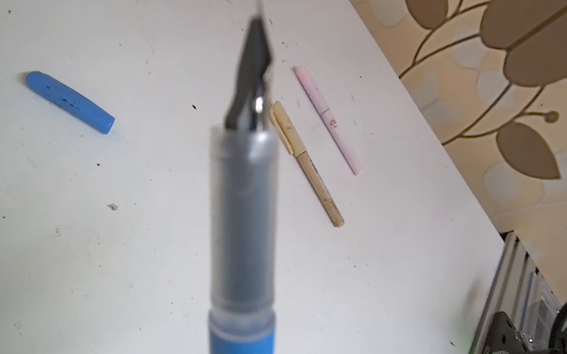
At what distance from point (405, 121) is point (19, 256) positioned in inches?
20.99

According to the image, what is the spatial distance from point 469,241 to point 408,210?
140 millimetres

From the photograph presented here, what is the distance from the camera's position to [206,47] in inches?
14.47

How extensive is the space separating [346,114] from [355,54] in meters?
0.135

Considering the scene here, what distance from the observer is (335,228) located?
14.58 inches

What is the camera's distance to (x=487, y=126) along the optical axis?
658 millimetres

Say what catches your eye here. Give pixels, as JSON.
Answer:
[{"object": "uncapped blue pen", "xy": [242, 339]}]

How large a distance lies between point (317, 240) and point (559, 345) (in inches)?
10.74

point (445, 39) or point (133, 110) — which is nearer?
point (133, 110)

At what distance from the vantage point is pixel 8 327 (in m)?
0.166

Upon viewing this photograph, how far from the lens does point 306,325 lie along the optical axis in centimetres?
29.2

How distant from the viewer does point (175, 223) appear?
0.842 feet

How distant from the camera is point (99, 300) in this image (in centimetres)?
20.0

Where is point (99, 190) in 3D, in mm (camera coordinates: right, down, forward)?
(-126, 9, 231)

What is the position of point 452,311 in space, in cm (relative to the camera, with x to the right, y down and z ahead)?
(20.0, 15.2, 44.1)

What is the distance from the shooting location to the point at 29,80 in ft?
0.746

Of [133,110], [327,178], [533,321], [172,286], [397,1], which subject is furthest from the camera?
[397,1]

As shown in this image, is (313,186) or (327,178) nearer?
(313,186)
